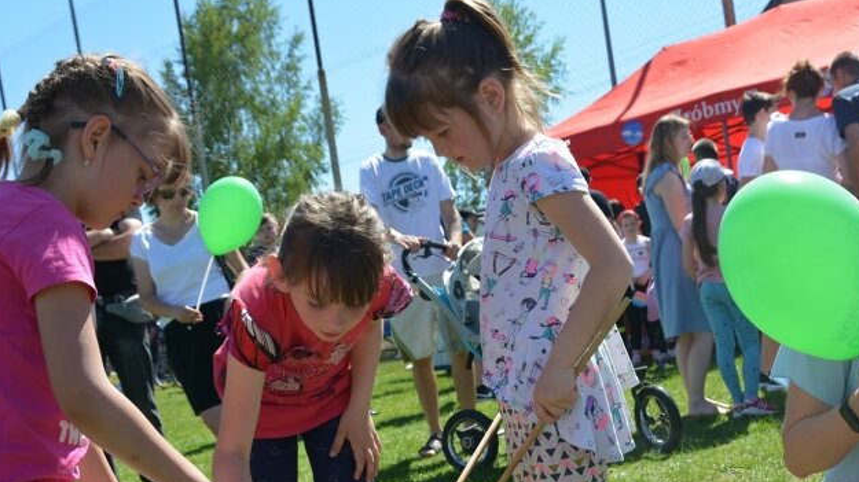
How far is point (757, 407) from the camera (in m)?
6.301
